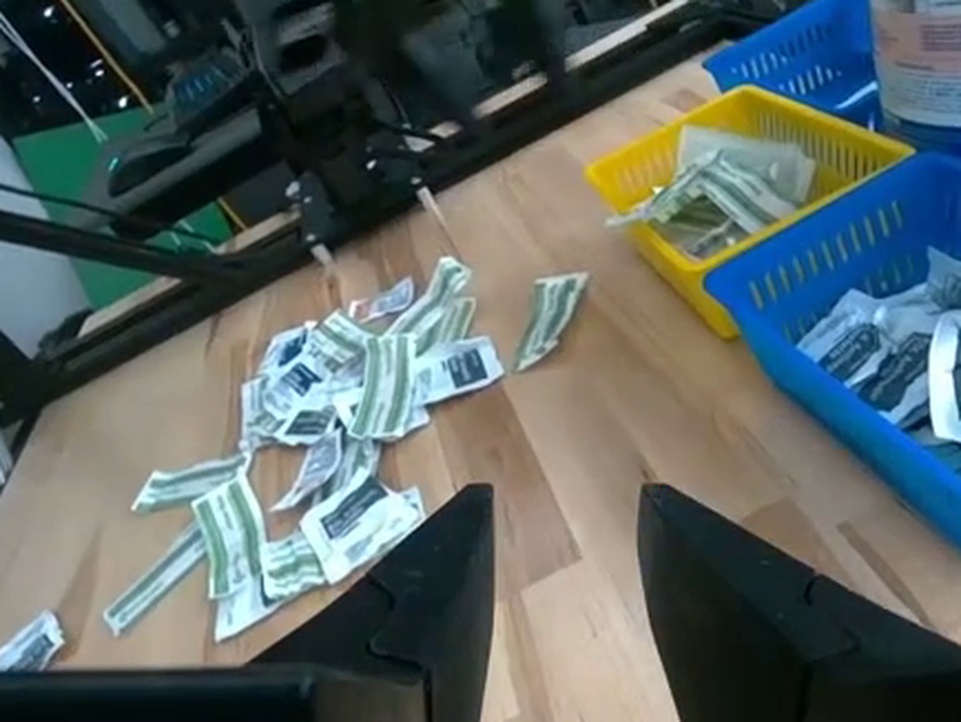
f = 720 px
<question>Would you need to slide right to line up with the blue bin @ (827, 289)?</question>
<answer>yes</answer>
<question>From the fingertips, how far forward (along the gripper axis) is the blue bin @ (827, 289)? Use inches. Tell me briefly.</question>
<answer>8.4 in forward.</answer>
